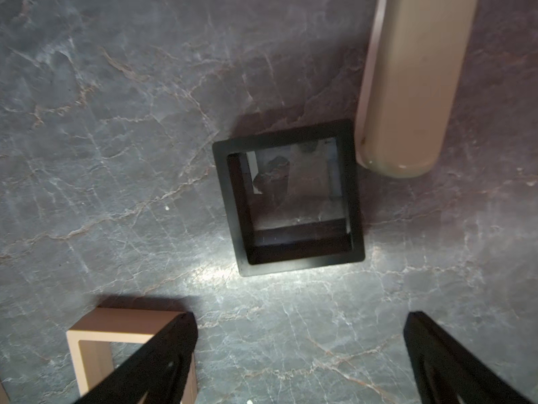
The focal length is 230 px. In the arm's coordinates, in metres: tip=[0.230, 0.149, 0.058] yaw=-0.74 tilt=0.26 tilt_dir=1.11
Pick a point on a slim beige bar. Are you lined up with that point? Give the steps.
Slim beige bar: pixel (420, 30)
Where the gripper would land: (303, 265)
Offset right in the image ≈ 0.042 m
Offset up in the image ≈ 0.107 m
Image right, in the arm's axes = (cos(yaw), sin(yaw)) = (cos(-0.74), sin(-0.74)) = (0.738, -0.674)
Image up, in the arm's axes = (-sin(yaw), cos(yaw)) = (0.674, 0.738)
Move = offset right * image right + offset up * image up = 0.042 * (0.738, -0.674) + 0.107 * (0.674, 0.738) = (0.103, 0.051) m
Target = tip + move = (0.230, 0.149) + (0.103, 0.051) = (0.333, 0.200) m
Length of the move = sqrt(0.103^2 + 0.051^2) = 0.115 m
Lined up (within 0.02 m)? 0.115 >= 0.02, so no
